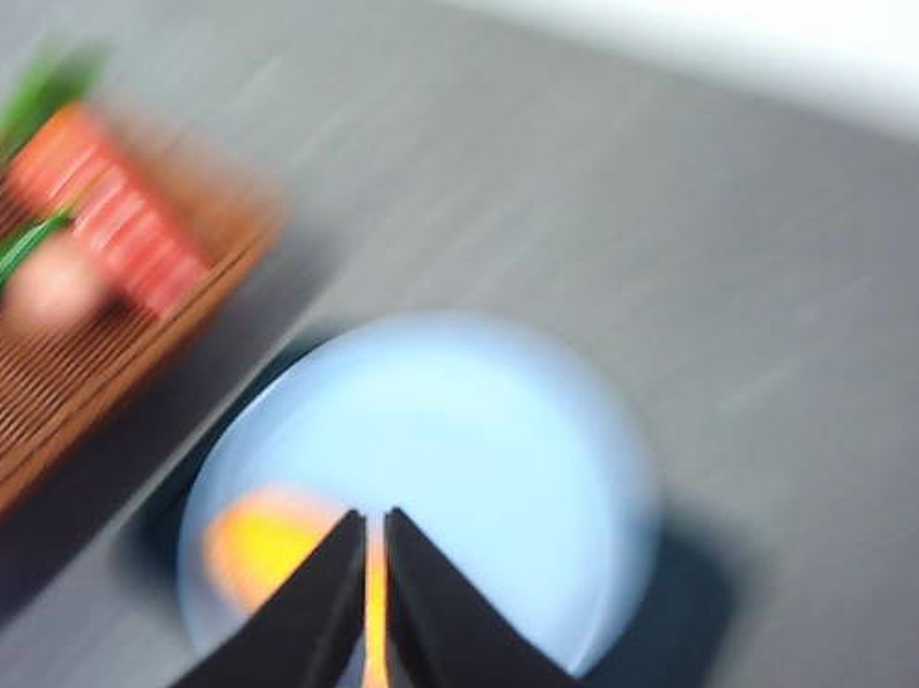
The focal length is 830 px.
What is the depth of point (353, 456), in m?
0.43
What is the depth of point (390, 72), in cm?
64.7
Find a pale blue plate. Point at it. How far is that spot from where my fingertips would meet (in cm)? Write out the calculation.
Where the fingertips would meet: at (377, 532), depth ≈ 12.3 cm
Pale blue plate: at (504, 447), depth ≈ 42.9 cm
Ahead = object depth − fingertip depth = 42.9 − 12.3 = 30.6 cm
Right of the fingertips ≈ 6.8 cm
Down from the fingertips ≈ 2.9 cm
Total distance = √(ahead² + right² + down²) = √(30.6² + 6.8² + 2.9²) = 31.5 cm
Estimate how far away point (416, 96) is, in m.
0.63
